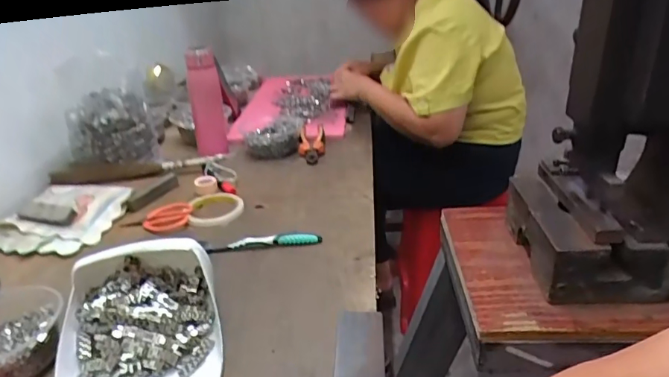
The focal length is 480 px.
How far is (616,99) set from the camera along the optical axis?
0.53m

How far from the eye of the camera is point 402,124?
1.16 m

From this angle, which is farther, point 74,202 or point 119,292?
point 74,202

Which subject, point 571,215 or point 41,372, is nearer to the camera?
point 41,372

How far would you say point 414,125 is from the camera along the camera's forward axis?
3.770 ft

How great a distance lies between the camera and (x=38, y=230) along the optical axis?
2.435ft

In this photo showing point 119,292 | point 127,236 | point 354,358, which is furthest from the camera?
point 127,236

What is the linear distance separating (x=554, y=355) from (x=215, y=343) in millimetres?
391

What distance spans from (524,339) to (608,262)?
13.7 cm

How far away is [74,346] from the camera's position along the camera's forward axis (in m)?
0.49

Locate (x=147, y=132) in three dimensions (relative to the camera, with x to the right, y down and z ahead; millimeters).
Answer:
(-371, -111, 952)

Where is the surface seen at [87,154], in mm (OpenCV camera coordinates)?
(-485, -67, 943)

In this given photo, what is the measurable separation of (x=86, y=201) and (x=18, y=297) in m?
0.27

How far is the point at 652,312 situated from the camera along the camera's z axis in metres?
0.57

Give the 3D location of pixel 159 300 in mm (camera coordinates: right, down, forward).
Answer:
(-192, 123, 525)

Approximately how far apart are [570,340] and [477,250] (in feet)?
0.62

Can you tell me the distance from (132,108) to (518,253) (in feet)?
2.47

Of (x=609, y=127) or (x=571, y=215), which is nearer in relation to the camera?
(x=609, y=127)

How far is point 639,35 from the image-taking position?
495 millimetres

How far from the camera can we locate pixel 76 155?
0.95 meters

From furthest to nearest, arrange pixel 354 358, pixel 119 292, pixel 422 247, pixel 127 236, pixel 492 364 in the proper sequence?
pixel 422 247 → pixel 127 236 → pixel 492 364 → pixel 119 292 → pixel 354 358

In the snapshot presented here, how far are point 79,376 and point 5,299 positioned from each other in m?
0.15

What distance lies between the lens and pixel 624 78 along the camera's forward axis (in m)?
0.52
